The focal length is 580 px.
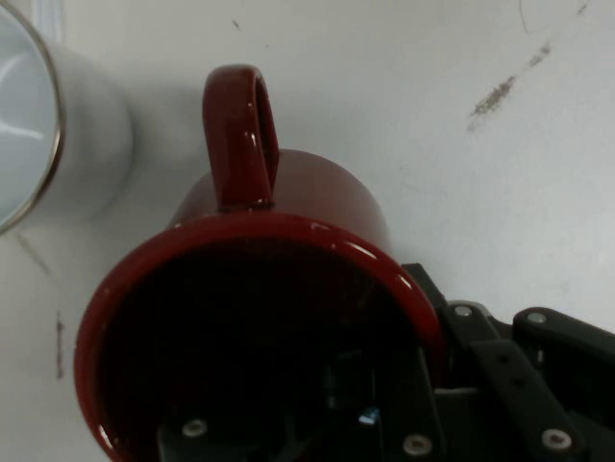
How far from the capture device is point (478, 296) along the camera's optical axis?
25.7cm

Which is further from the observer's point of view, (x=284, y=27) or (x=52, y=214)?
(x=284, y=27)

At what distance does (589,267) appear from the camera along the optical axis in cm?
25.4

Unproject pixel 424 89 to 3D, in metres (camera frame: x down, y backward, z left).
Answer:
(-0.060, -0.250, -0.050)

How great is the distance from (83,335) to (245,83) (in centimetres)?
7.2

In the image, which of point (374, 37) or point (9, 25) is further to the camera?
point (374, 37)

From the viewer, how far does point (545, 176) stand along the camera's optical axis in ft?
0.825

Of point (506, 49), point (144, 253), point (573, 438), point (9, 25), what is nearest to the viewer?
point (573, 438)

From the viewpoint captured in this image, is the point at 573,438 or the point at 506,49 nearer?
the point at 573,438

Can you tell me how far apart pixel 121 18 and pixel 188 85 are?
0.040m

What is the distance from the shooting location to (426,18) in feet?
0.809

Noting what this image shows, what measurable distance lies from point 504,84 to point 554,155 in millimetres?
37

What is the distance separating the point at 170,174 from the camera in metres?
0.257

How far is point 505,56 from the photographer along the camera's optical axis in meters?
0.247

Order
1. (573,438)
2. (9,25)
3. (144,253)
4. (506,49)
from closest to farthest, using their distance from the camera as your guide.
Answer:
(573,438) < (144,253) < (9,25) < (506,49)

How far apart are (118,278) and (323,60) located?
15.3 centimetres

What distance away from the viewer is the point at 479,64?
0.248 m

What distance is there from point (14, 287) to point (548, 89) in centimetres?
24.8

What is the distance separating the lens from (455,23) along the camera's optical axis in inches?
9.71

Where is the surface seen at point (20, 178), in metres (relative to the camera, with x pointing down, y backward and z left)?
(-0.023, -0.261, 0.128)

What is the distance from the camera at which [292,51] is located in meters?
0.250

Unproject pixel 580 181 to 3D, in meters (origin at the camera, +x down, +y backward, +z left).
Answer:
(-0.021, -0.251, -0.117)

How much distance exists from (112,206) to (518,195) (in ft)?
0.583
